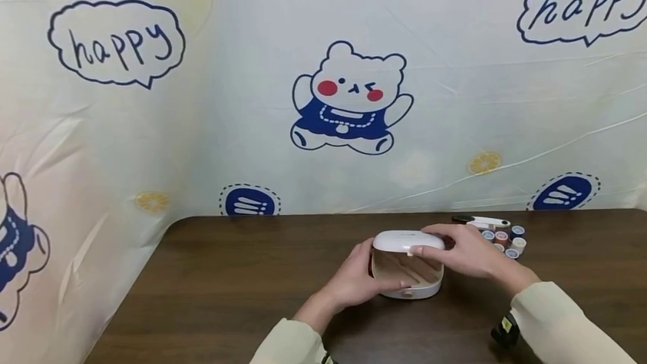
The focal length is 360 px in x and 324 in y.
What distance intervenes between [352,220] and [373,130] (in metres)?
0.26

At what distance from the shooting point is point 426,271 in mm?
564

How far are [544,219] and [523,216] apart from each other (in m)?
0.04

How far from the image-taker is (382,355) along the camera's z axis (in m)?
0.50

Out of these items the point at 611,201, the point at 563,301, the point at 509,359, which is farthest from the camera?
the point at 611,201

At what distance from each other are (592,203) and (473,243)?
402 mm

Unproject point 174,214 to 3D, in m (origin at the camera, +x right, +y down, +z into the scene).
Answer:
(-0.302, 0.076, 0.796)

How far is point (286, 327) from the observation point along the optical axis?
17.21 inches

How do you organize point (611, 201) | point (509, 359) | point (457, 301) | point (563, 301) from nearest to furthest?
point (563, 301)
point (509, 359)
point (457, 301)
point (611, 201)

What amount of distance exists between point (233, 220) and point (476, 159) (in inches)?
20.72

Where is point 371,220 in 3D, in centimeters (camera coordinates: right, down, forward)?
(10.6, 9.4, 78.7)

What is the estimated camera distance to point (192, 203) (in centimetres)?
78.6

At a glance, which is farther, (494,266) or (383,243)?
(383,243)

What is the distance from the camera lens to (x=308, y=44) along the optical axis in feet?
1.72

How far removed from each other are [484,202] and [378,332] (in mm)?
372

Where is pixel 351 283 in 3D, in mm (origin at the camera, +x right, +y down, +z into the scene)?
(40, 159, 503)

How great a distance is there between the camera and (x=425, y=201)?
2.378ft

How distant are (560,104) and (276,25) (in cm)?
45.0

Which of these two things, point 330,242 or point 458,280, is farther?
point 330,242

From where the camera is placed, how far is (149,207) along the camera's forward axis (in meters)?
0.71

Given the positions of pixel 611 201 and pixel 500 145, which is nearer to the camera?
pixel 500 145

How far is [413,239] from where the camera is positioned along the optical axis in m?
0.56

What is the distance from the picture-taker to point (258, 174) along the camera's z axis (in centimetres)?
71.9
